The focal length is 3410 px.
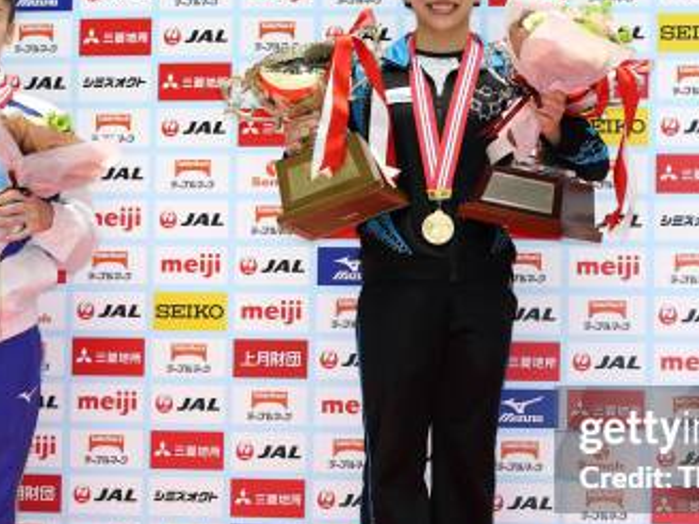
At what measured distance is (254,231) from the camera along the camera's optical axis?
9.68 metres

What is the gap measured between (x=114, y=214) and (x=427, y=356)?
2.12 m

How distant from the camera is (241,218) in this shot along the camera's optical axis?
9.70m

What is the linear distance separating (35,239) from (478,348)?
1169 millimetres

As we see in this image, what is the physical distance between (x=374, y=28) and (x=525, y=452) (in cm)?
185

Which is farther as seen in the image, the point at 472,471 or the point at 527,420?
the point at 527,420

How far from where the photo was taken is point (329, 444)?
376 inches

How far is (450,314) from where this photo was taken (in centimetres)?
789

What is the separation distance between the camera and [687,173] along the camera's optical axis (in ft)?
31.0

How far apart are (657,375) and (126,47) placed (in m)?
1.81

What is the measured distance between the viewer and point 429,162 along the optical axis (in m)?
7.85

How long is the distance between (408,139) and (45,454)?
7.27 ft

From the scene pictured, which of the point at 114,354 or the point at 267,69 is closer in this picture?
the point at 267,69

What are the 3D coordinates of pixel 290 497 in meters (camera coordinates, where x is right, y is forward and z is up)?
(-0.16, 9.57, -0.66)

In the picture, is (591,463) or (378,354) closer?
(378,354)

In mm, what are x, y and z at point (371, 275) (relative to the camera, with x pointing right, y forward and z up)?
(53, 8033, -33)

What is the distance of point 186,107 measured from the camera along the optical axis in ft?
32.1

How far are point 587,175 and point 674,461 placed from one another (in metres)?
1.81

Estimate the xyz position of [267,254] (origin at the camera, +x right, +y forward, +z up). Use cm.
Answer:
(-23, 967, 2)

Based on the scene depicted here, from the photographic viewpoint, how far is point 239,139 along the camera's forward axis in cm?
974

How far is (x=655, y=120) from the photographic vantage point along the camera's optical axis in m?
9.46
